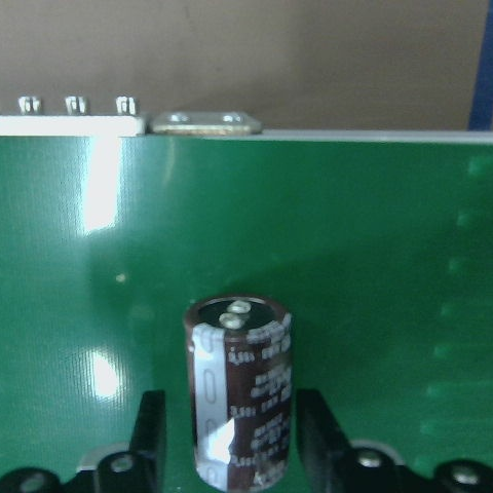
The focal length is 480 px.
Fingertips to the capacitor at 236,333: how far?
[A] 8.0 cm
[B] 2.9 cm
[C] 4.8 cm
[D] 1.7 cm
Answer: [C]
